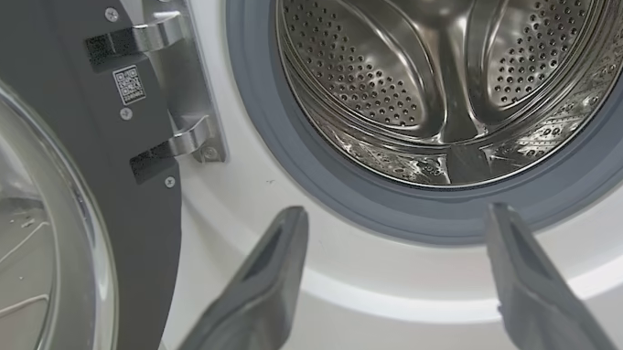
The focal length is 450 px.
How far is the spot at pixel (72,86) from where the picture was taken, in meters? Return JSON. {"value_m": 0.282}
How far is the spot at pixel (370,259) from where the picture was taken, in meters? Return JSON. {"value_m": 0.432}
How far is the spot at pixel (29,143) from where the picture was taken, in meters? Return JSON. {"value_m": 0.202}
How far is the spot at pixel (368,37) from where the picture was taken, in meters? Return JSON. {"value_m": 0.711}
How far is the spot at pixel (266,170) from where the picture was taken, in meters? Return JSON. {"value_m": 0.404}
